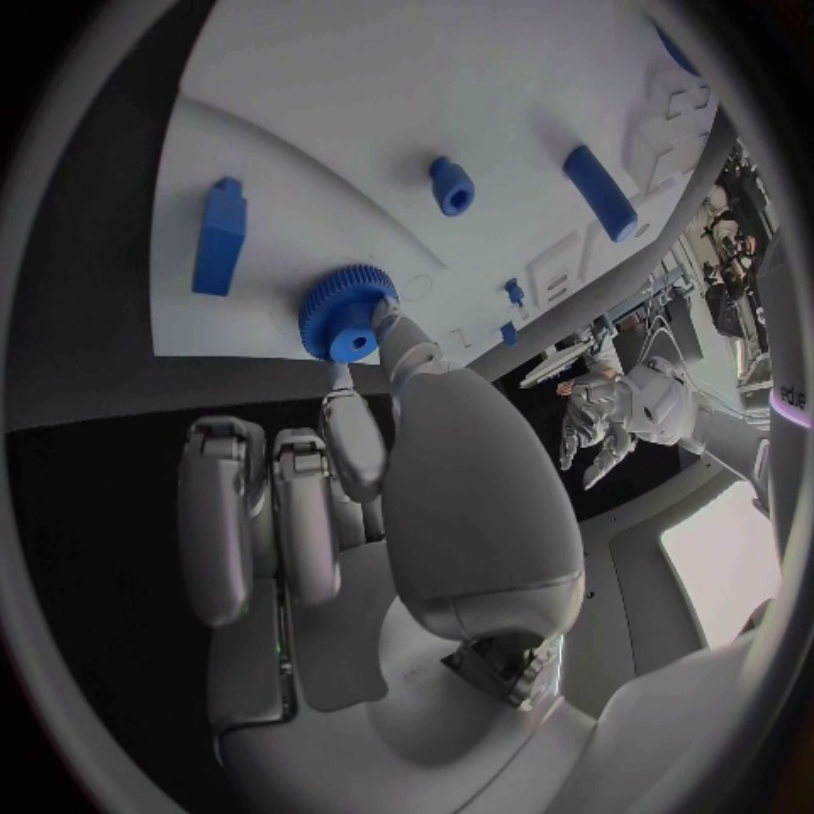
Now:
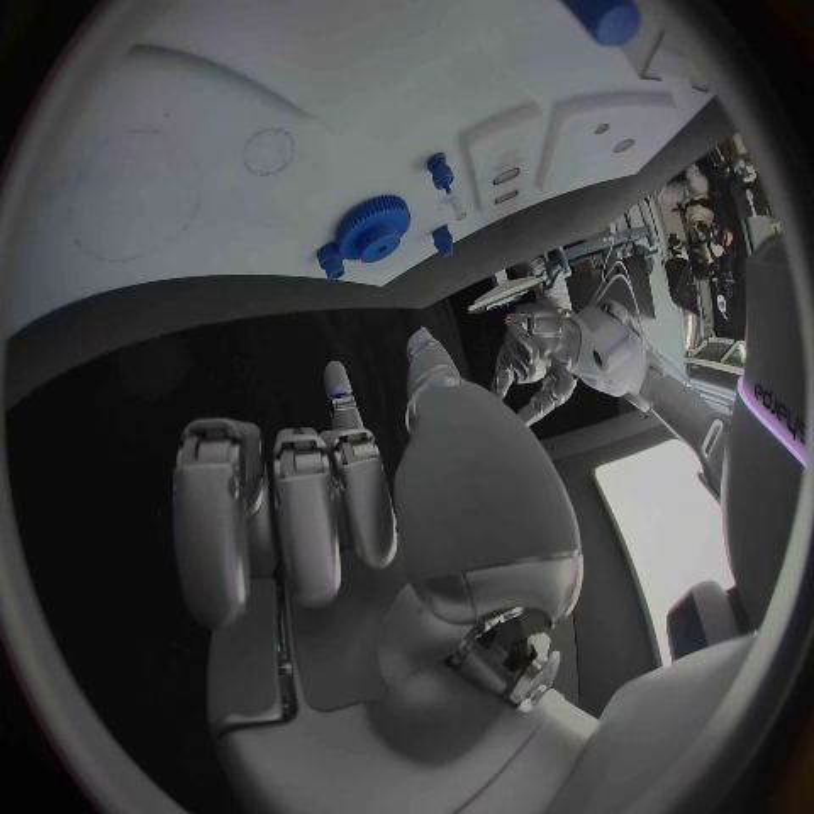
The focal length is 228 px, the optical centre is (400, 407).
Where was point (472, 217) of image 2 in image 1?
[532, 313]
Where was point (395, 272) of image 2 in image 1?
[467, 361]
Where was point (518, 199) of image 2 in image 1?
[566, 292]
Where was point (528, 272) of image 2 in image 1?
[575, 340]
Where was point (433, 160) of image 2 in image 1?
[509, 284]
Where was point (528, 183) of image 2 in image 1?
[573, 280]
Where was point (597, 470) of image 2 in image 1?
[662, 534]
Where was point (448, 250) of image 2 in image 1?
[514, 342]
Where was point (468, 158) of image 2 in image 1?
[533, 277]
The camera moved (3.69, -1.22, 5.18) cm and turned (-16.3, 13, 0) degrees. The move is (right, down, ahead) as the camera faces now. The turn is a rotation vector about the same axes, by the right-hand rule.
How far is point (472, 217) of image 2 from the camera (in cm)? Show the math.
Same point in image 1: (532, 313)
Lens distortion: too large to triangulate
Depth ≈ 21.1 cm
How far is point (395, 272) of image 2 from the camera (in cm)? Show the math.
Same point in image 1: (467, 361)
Lens distortion: too large to triangulate
Depth ≈ 30.0 cm
